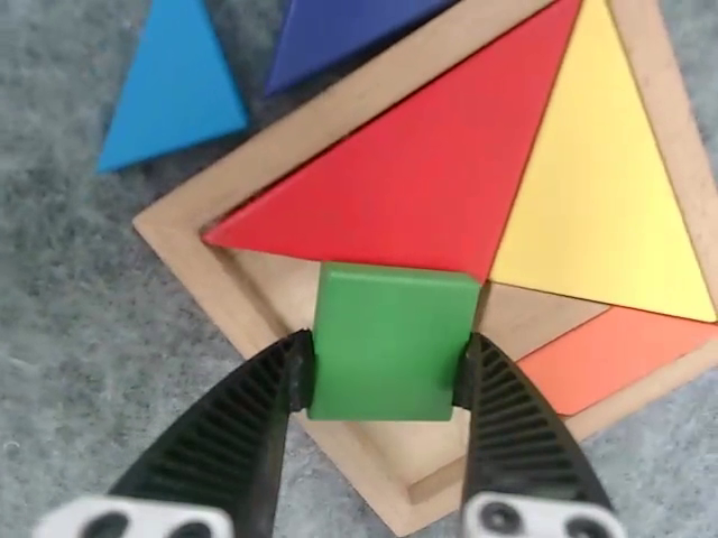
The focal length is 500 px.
<question>How wide is the green square located at [393, 326], for grasping purposes?
A. 1.9 centimetres B. 5.3 centimetres C. 2.7 centimetres D. 3.7 centimetres</question>
<answer>D</answer>
<question>Estimate the distance between the camera and the tray located at [381, 488].
A. 10.8 centimetres B. 21.9 centimetres C. 15.4 centimetres</question>
<answer>C</answer>
<question>Estimate how far from the lens the red triangle located at [404, 178] is.
A. 3.3 centimetres B. 6.3 centimetres C. 22.7 centimetres D. 12.0 centimetres</question>
<answer>D</answer>
<question>Tell me which of the light blue triangle located at [168, 91] and the yellow triangle located at [594, 189] sits nearer to the lens.
A. the yellow triangle B. the light blue triangle</question>
<answer>B</answer>
<question>Distance between the light blue triangle located at [168, 91] and the red triangle located at [404, 178] please
A. 5.5 centimetres B. 2.7 centimetres</question>
<answer>A</answer>
